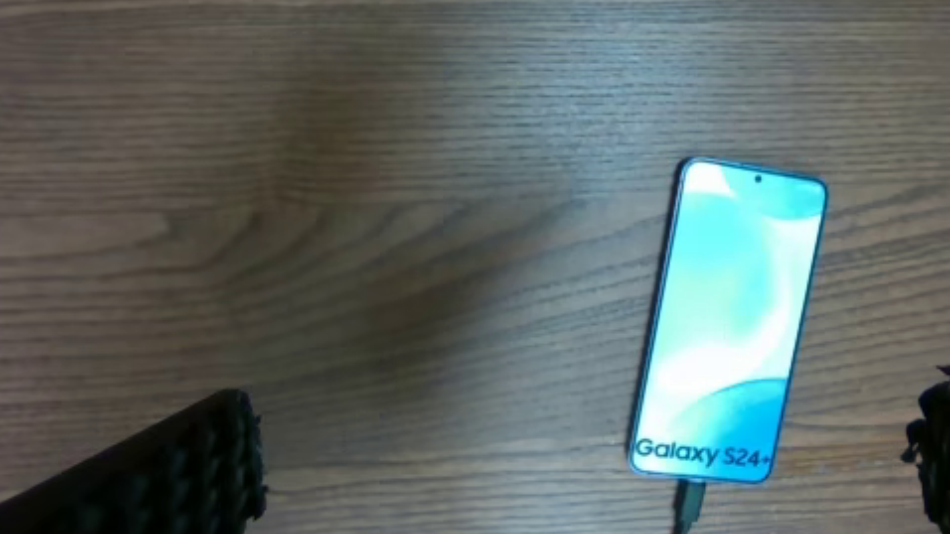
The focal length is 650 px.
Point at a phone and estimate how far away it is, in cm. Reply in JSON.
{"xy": [750, 209], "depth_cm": 31.0}
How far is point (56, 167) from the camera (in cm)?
27.5
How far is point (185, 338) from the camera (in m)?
0.290
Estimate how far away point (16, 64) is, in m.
0.269
